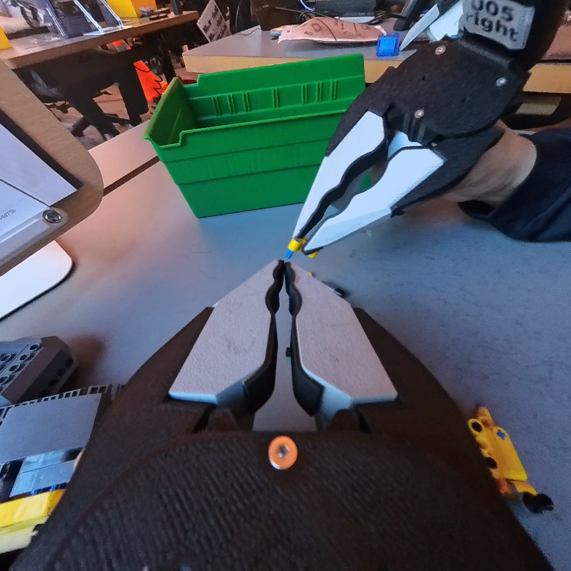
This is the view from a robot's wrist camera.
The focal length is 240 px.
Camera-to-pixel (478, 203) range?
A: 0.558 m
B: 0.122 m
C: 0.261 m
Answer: C
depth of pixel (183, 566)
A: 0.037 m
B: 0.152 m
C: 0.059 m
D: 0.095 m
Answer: A
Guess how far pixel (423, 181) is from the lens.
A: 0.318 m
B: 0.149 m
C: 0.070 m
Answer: B
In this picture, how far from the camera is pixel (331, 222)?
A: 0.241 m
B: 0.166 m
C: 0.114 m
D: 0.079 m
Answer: B
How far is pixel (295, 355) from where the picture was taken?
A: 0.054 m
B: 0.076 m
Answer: B
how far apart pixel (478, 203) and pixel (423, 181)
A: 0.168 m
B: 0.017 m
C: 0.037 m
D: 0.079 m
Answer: A
